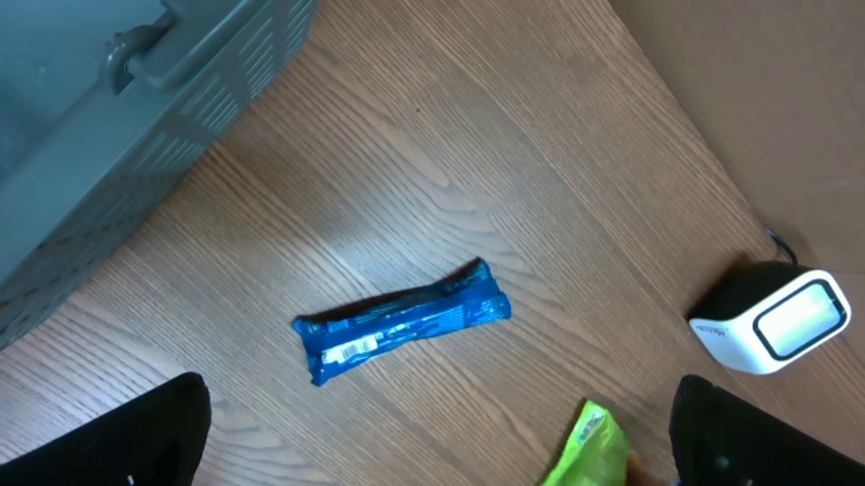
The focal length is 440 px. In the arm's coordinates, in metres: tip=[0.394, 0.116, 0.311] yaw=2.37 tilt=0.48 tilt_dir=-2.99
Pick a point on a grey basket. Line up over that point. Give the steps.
Grey basket: pixel (91, 177)
Where the gripper would land: (329, 252)
Offset right in the image ≈ -0.096 m
Offset up in the image ≈ 0.052 m
Image right, in the arm's axes = (cos(yaw), sin(yaw)) = (cos(2.37), sin(2.37)) = (-0.717, 0.697)
Image up, in the arm's axes = (-sin(yaw), cos(yaw)) = (-0.697, -0.717)
Move = offset right × image right + offset up × image up = -0.096 × (-0.717, 0.697) + 0.052 × (-0.697, -0.717) = (0.033, -0.104) m
New position = tip + move = (0.394, 0.116) + (0.033, -0.104) = (0.427, 0.012) m
Length of the move = √(0.033² + (-0.104)²) = 0.109 m
Lined up to begin with (within 0.02 m)? 0.109 ≥ 0.02, so no
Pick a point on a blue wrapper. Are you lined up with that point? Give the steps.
Blue wrapper: pixel (422, 312)
Where the gripper would land: (329, 252)
Offset right in the image ≈ 0.078 m
Offset up in the image ≈ -0.052 m
Image right, in the arm's axes = (cos(yaw), sin(yaw)) = (cos(2.37), sin(2.37)) = (-0.717, 0.697)
Image up, in the arm's axes = (-sin(yaw), cos(yaw)) = (-0.697, -0.717)
Move = offset right × image right + offset up × image up = 0.078 × (-0.717, 0.697) + (-0.052) × (-0.697, -0.717) = (-0.020, 0.092) m
New position = tip + move = (0.394, 0.116) + (-0.020, 0.092) = (0.374, 0.208) m
Length of the move = √((-0.020)² + 0.092²) = 0.094 m
Lined up (within 0.02 m)? 0.094 ≥ 0.02, so no
